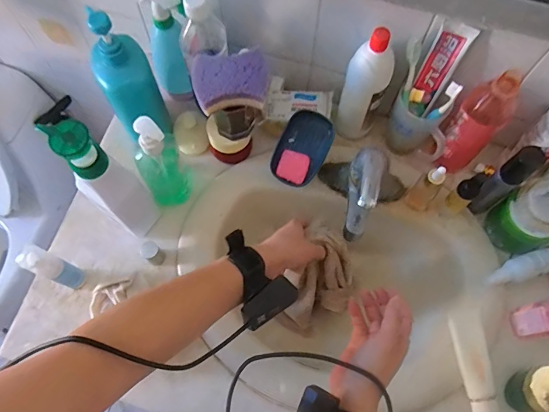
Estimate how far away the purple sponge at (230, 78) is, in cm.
54.9
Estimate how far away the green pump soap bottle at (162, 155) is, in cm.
60.9
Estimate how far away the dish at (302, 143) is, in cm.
64.0
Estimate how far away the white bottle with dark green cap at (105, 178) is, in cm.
57.0
